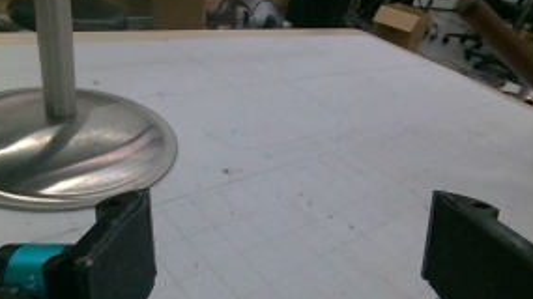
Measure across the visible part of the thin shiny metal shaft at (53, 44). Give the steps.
Physical size ≈ 1.7 cm
Edge pixels: (40, 46), (71, 42)
Size in the image = √((71 − 40)² + (46 − 42)²) = 31 px
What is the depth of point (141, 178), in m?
0.248
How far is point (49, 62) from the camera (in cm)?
23.3
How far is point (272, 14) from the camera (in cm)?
248.0
